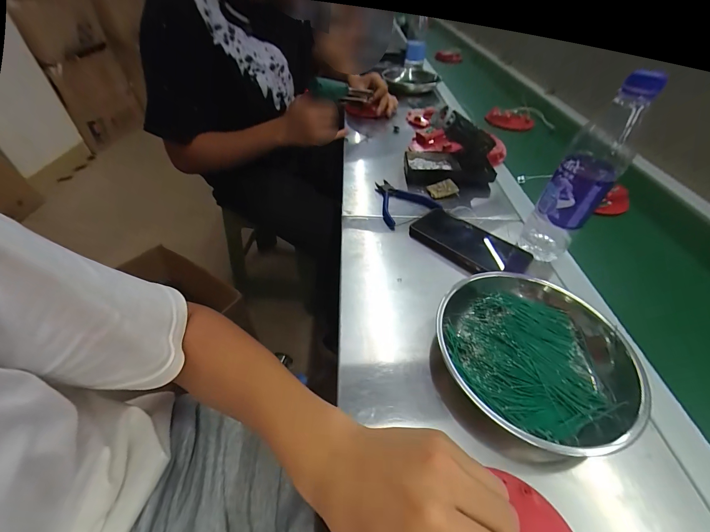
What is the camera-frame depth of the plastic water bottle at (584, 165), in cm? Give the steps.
Edges: (661, 72), (527, 251)
Real size across the view ≈ 27.9 cm
Size in the image = sqrt((661 - 527)^2 + (251 - 72)^2) = 224 px
Focal length ≈ 300 px
Depth = focal length * real size / size in the image = 300 * 27.9 / 224 = 37.4 cm
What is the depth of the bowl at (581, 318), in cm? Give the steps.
Edges: (445, 365), (643, 365)
Real size across the view ≈ 20.1 cm
Size in the image = 643 - 445 = 198 px
Depth = focal length * real size / size in the image = 300 * 20.1 / 198 = 30.5 cm
